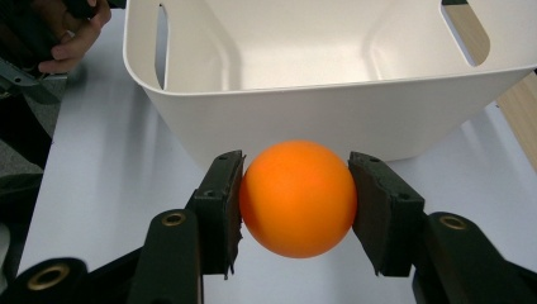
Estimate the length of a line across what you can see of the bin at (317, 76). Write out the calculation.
Physical span: about 21.8 cm
Edges: (138, 84), (514, 84)
Span in the image = 514 - 138 = 376 px
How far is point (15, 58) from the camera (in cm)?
25.1
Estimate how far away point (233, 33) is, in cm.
31.8
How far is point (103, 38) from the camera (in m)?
0.36
